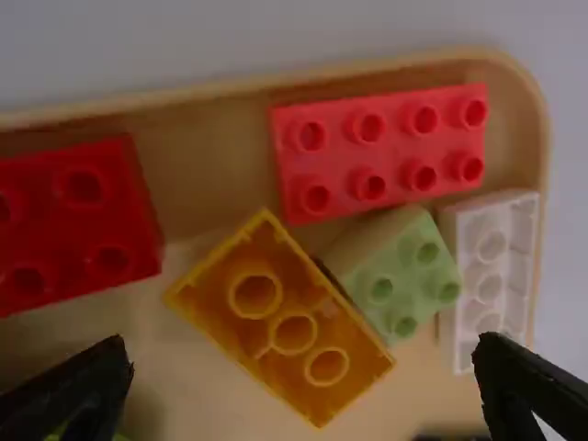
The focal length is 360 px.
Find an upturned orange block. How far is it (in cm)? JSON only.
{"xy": [286, 317], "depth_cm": 9.4}
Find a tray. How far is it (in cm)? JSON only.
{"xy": [212, 138], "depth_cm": 9.7}
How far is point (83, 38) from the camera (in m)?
0.085
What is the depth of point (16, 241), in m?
0.074
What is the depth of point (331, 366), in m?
0.103
